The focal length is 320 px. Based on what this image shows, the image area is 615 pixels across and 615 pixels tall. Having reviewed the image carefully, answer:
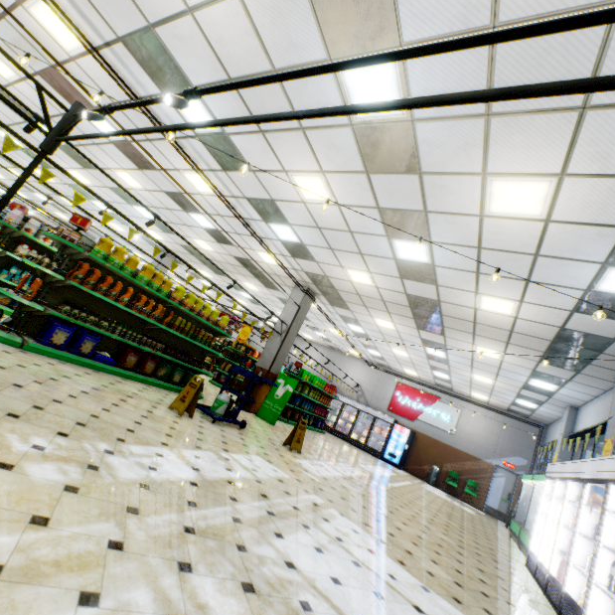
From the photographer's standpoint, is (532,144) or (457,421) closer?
(532,144)

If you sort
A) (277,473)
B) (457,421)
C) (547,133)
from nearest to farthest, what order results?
1. (547,133)
2. (277,473)
3. (457,421)

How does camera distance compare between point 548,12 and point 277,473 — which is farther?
point 277,473

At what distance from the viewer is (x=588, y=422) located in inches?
387

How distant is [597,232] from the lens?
4.50m

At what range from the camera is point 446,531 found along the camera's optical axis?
6.79 m

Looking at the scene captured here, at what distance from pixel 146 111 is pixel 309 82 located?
13.3 feet

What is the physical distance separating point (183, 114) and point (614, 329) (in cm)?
941

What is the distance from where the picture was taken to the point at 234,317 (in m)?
19.5

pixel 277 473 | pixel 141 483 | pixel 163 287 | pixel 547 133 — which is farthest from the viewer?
pixel 163 287

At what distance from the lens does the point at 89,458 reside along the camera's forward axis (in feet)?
9.06

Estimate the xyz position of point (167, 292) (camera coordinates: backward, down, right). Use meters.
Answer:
(-7.52, -0.34, -3.32)

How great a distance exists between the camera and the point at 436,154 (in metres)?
4.48

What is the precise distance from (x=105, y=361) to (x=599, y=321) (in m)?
9.96

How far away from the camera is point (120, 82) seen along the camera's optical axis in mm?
6051

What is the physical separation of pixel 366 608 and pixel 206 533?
1389 millimetres

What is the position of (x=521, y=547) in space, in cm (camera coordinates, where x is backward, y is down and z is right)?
(-858, 656, 582)

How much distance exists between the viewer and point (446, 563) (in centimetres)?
453

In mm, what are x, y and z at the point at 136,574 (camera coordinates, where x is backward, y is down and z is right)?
(-1743, 1487, -950)

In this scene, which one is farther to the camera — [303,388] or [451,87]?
[303,388]

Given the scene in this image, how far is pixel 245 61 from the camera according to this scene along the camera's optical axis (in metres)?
4.46

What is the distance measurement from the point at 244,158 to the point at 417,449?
16.9 m

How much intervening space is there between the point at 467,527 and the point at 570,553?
14.7 ft
